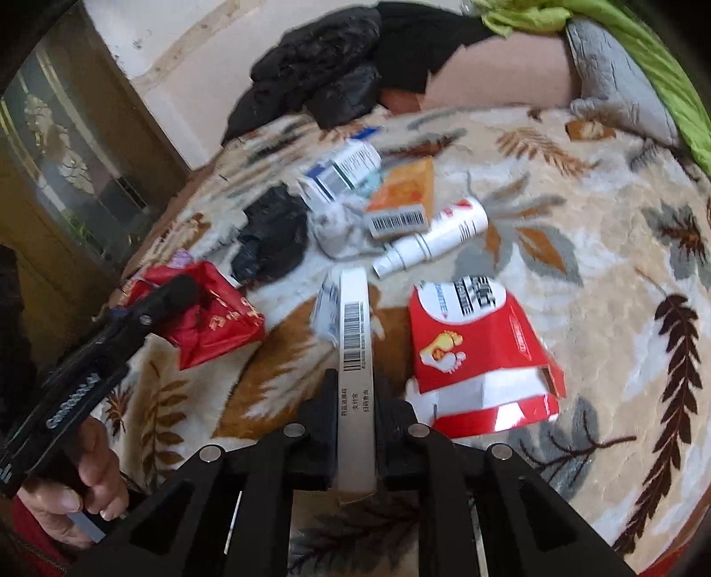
Is the gap between the camera and the slim white barcoded box at [354, 369] smaller than 5.7 cm? True or false?

false

Estimate depth: the torn red-and-white carton at [476, 355]. Use a full sentence.

The z-distance from the camera to the torn red-and-white carton at [476, 355] is 11.9 cm.

Is pixel [546, 456] farther from the camera than pixel [332, 165], or is it the other way around? Use a full sentence.

Comparing pixel [332, 165] and pixel [546, 456], the more distant object is pixel [332, 165].

Which would the camera see as farther away: pixel [392, 259] or pixel [553, 396]? Use a full sentence.

Between pixel [392, 259] and pixel [553, 396], the one lying at greater depth is pixel [392, 259].

From where this photo was taken, how far away is pixel [573, 328]? Use a full sentence.

Measured from the camera, pixel [573, 328] is 12.8 cm away.

